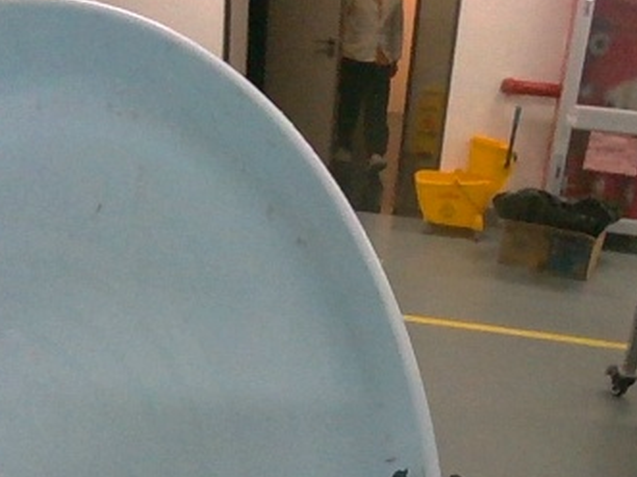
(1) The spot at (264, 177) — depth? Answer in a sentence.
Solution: The depth is 11.6 centimetres.
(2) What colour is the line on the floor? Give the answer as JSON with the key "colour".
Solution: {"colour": "yellow"}
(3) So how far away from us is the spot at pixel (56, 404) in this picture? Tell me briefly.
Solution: Roughly 13.2 centimetres.
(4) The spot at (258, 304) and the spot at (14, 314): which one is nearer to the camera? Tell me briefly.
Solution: The spot at (258, 304), by the look of it.
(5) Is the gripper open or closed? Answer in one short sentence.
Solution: I can't tell, because the gripper's fingers can't be made out in this photo.
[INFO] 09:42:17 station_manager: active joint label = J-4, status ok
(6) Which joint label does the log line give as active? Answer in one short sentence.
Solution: The active joint label is J-4.
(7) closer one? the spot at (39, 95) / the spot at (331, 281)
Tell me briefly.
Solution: Closer: the spot at (331, 281)
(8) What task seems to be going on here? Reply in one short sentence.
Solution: No clear task can be seen, as nothing is plainly being handled in the photo.
